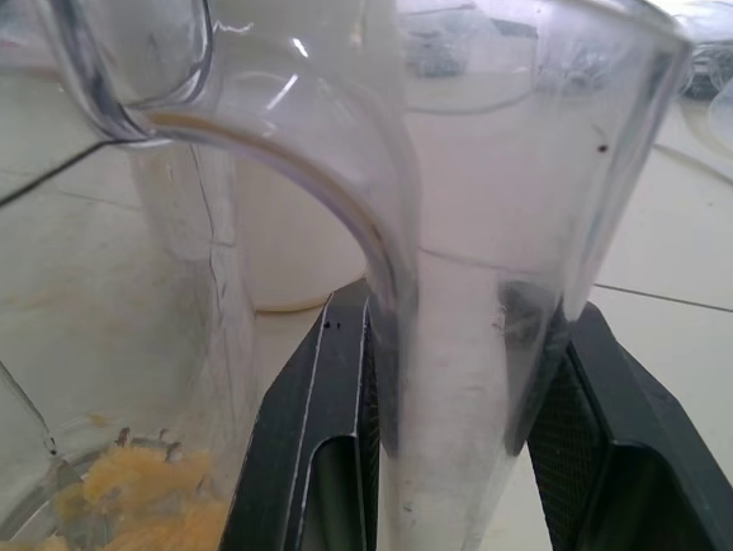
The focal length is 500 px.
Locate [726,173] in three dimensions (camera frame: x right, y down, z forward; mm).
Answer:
(266, -76, 367)

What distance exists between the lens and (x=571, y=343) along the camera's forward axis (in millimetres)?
69

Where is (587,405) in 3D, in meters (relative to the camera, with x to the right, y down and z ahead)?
(0.028, 0.016, 0.063)

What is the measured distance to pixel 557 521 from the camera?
0.070 metres

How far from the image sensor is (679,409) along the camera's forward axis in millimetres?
64

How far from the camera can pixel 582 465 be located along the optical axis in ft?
0.207

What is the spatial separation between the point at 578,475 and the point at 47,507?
0.129 m

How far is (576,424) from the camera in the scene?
6.4cm

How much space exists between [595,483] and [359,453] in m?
0.029

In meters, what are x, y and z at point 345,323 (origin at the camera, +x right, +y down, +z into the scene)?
(-0.003, 0.007, 0.073)

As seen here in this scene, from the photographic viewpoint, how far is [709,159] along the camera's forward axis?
381 millimetres

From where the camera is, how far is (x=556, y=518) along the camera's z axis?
71mm

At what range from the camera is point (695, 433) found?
0.203 ft

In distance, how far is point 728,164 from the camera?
14.86 inches
